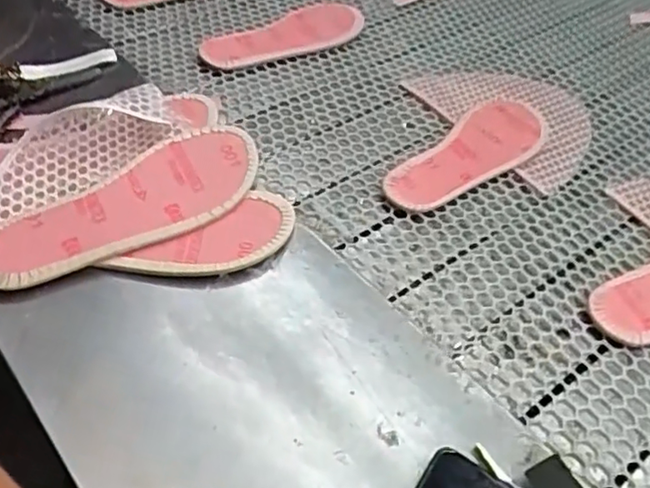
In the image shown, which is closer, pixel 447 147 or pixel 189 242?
pixel 189 242

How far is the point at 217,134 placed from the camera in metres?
0.526

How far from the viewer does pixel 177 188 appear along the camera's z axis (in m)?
0.492

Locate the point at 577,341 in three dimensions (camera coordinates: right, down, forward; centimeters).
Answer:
(19.8, 7.7, 50.2)

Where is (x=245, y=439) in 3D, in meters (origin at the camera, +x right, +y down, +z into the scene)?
(-0.051, 0.125, 0.384)

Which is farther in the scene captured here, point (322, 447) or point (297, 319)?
point (297, 319)

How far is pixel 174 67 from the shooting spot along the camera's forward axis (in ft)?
2.252

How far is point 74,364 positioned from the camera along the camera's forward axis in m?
0.401

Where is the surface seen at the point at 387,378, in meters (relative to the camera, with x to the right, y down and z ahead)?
(0.042, 0.094, 0.428)

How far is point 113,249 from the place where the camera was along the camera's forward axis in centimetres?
45.4

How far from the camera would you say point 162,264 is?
45.9 centimetres

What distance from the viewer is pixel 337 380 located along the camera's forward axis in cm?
42.0

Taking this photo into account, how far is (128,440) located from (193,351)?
7.5cm

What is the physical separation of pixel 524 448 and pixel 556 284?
0.596 ft

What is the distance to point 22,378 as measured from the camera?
38.9 cm

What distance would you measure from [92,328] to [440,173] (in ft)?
1.142

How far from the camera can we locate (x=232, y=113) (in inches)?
25.36

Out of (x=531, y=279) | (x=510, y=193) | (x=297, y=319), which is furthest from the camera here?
(x=510, y=193)

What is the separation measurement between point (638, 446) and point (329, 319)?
0.232 metres

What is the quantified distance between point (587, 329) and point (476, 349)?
0.097 metres

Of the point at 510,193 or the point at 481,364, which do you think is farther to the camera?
the point at 510,193

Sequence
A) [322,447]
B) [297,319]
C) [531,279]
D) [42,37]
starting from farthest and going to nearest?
[42,37], [531,279], [297,319], [322,447]
